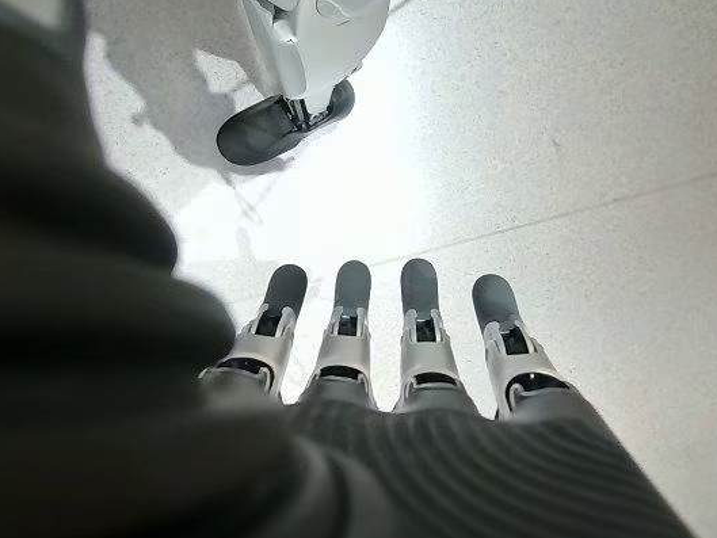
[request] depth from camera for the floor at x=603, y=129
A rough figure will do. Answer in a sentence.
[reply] The floor at x=603, y=129 lies at roughly 571 mm from the camera.
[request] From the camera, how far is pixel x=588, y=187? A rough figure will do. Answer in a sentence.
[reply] Relative to the camera, pixel x=588, y=187 sits at a depth of 588 mm.
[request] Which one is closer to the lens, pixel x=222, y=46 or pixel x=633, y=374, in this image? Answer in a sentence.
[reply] Between pixel x=222, y=46 and pixel x=633, y=374, the one closer to the camera is pixel x=222, y=46.
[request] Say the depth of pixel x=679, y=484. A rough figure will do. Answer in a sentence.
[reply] The depth at pixel x=679, y=484 is 720 mm.
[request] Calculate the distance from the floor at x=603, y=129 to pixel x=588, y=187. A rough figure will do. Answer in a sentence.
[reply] As the crow flies, the floor at x=603, y=129 to pixel x=588, y=187 is 80 mm.
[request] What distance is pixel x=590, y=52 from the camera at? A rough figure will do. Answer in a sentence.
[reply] Along the camera's viewing axis, pixel x=590, y=52 is 548 mm out.
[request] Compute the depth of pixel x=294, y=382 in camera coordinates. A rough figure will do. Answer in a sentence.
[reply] The distance between the lens and pixel x=294, y=382 is 623 mm.
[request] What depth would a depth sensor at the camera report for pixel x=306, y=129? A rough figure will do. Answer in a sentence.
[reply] The camera is separated from pixel x=306, y=129 by 511 mm.
